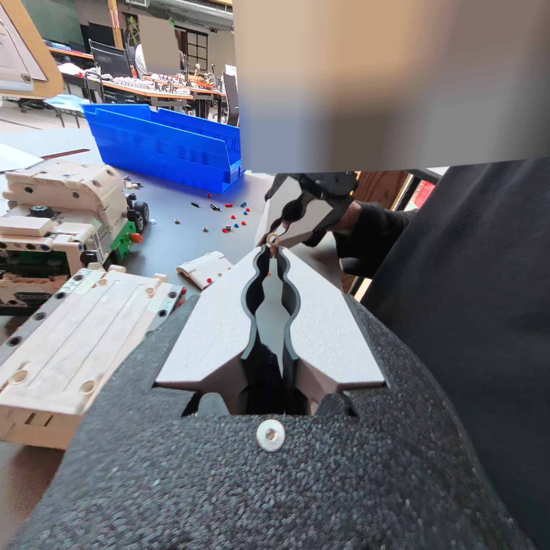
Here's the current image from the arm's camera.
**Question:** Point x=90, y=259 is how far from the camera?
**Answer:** about 17.6 cm

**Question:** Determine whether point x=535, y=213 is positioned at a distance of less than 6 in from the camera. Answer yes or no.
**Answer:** no

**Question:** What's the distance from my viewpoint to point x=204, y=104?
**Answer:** about 434.0 cm

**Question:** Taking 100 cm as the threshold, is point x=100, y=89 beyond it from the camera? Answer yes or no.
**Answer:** yes

